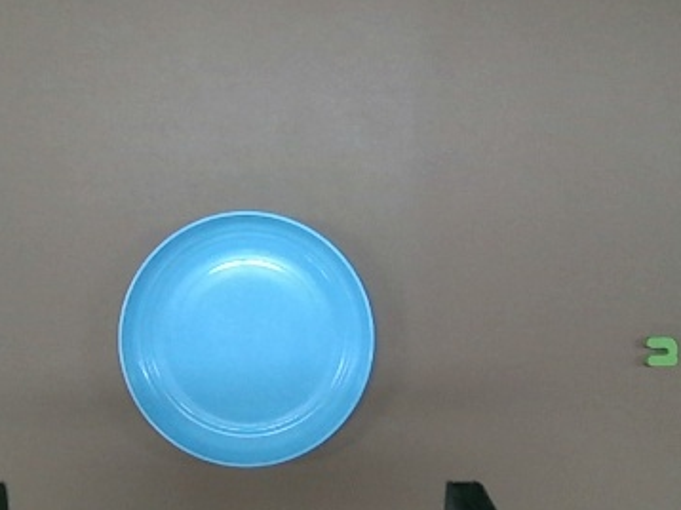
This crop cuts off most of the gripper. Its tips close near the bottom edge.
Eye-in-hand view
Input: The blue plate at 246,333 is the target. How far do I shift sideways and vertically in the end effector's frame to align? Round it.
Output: left 1 inch, down 3 inches
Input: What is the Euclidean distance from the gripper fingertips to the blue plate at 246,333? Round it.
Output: roughly 17 inches
